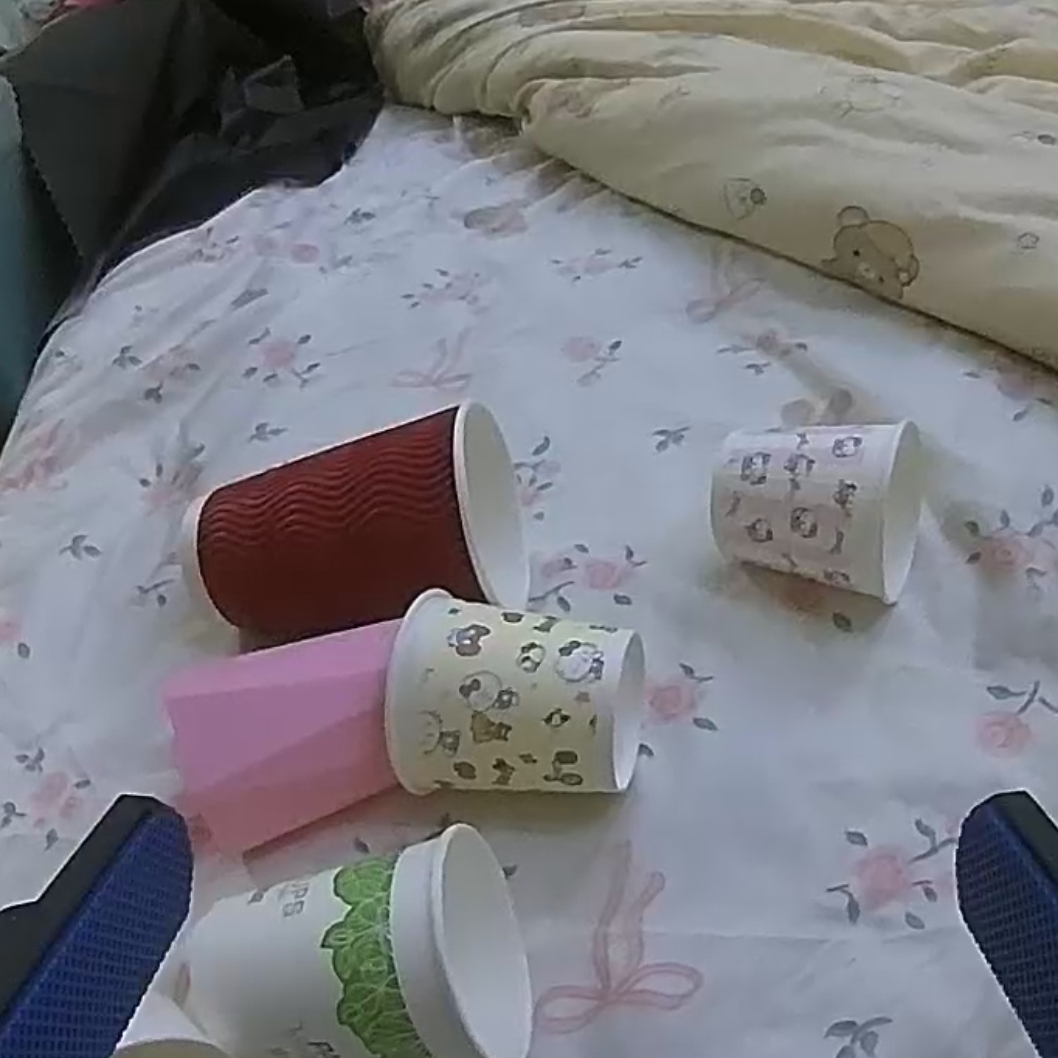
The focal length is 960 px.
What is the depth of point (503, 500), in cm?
38.3
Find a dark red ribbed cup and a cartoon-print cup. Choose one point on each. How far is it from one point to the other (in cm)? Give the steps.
Dark red ribbed cup: at (321, 542), depth: about 34.5 cm
Cartoon-print cup: at (495, 695), depth: about 28.7 cm
Offset in the image plane: about 8.3 cm
Depth offset = 34.5 - 28.7 = 5.8 cm
Total distance = sqrt(offset in the image plane^2 + depth offset^2) = sqrt(8.3^2 + 5.8^2) = 10.1 cm
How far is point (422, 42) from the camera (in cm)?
84.8
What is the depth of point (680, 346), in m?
0.516
